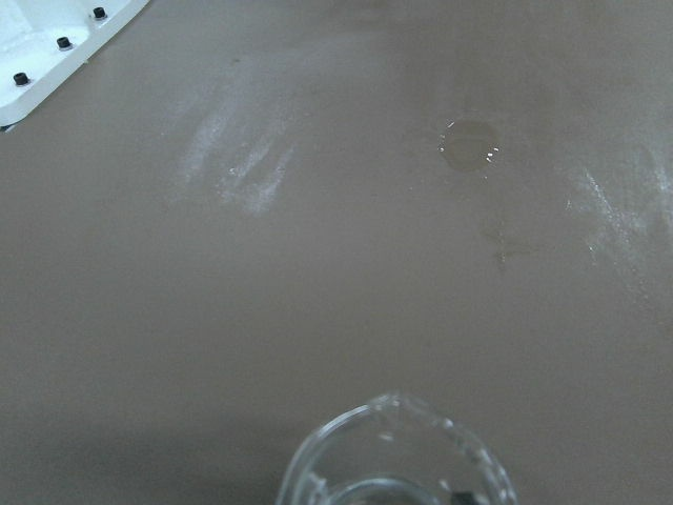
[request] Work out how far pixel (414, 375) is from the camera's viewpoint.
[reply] 207 millimetres
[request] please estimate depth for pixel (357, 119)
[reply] 337 millimetres
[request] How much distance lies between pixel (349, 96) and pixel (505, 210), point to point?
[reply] 155 millimetres
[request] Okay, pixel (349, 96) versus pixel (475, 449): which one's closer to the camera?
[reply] Pixel (475, 449)
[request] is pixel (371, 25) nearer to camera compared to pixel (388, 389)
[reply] No
